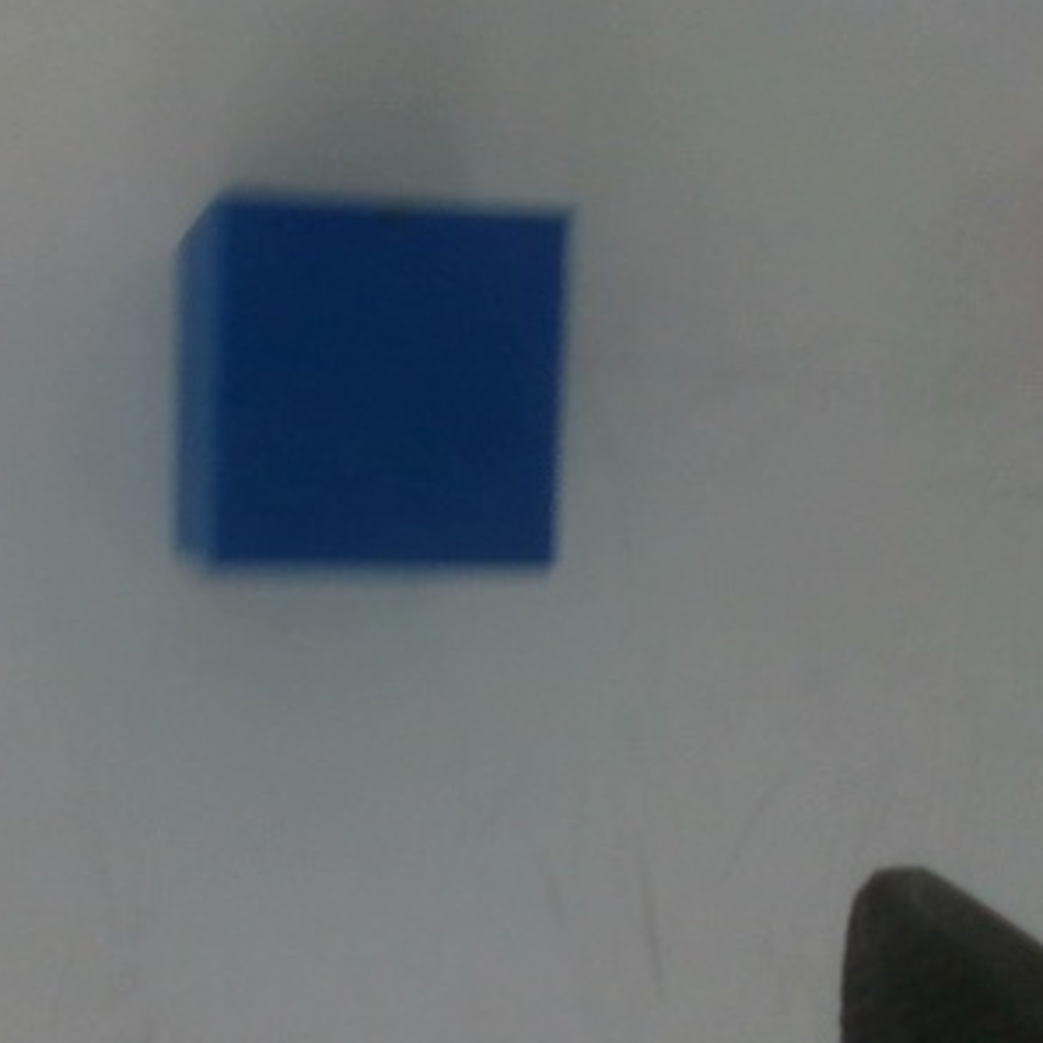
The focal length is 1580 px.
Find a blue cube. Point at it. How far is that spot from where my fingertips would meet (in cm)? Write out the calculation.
Where the fingertips would meet: at (394, 1022), depth ≈ 11.9 cm
Blue cube: at (369, 309), depth ≈ 22.8 cm
Forward = object depth - fingertip depth = 22.8 - 11.9 = 10.9 cm
Right of the fingertips ≈ 0.0 cm
Down from the fingertips ≈ -7.4 cm
Total distance = √(forward² + right² + down²) = √(10.9² + 0.0² + (-7.4)²) = 13.2 cm
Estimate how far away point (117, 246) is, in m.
0.265
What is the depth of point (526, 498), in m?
0.235
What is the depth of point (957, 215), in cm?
29.7
